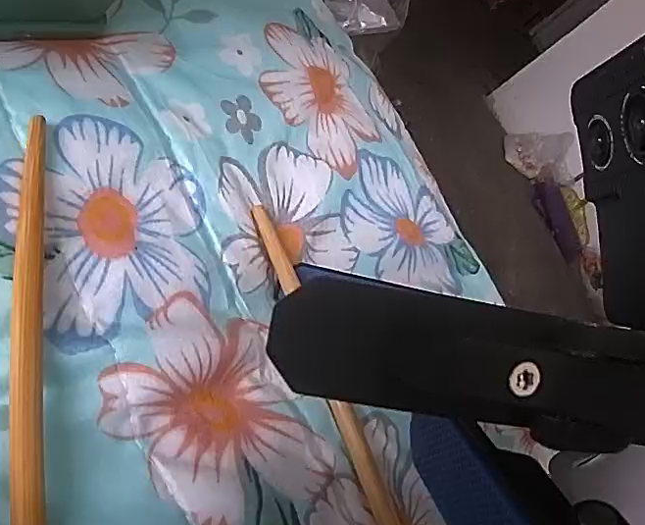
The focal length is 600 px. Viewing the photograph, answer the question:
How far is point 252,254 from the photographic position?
18.3cm

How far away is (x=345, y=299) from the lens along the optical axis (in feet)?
0.30

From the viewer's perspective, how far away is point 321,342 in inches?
3.60

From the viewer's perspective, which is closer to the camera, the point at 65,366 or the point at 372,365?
the point at 372,365

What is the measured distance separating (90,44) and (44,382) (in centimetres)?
11.5

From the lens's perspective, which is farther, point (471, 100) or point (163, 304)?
point (471, 100)

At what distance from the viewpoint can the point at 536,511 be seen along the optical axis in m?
0.08

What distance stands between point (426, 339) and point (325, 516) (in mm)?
90

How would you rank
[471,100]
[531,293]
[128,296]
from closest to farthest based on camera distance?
[128,296], [531,293], [471,100]

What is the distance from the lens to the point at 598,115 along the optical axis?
18.0 cm

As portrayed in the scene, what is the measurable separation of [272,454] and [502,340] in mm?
84

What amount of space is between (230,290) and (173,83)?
0.246 feet

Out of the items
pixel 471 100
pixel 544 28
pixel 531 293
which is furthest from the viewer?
pixel 544 28

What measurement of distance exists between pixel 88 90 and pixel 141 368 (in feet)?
0.28

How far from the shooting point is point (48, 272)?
0.13m

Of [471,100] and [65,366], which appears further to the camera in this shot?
[471,100]

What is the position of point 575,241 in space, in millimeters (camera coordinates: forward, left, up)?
(2346, -1064, 71)

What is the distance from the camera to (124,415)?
0.12m

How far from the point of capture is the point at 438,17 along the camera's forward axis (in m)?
2.85

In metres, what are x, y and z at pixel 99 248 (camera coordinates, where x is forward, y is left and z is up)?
(0.141, 0.055, 0.003)

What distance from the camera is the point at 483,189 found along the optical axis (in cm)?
198.6

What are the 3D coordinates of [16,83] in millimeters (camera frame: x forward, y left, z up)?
(143, 82, 49)
